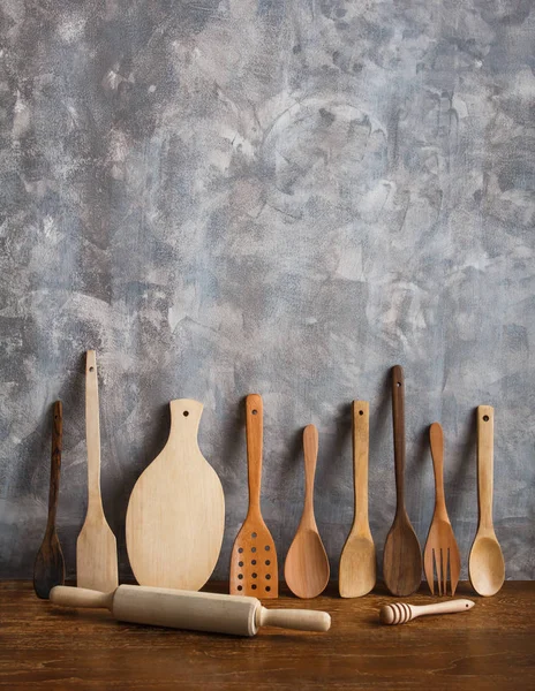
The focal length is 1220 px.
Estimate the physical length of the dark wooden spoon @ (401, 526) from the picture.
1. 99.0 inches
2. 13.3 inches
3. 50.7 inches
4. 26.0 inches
2. 13.3 inches

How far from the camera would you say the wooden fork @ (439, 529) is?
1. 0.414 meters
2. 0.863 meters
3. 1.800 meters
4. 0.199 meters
3. 1.800 meters

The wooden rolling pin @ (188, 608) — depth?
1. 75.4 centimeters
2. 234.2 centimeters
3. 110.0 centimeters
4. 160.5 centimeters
4. 160.5 centimeters

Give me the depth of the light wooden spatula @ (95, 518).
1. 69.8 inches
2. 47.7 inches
1. 69.8 inches

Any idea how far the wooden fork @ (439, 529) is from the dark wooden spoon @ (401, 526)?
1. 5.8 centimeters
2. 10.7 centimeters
1. 5.8 centimeters

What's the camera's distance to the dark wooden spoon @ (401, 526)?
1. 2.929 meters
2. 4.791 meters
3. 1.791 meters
3. 1.791 meters

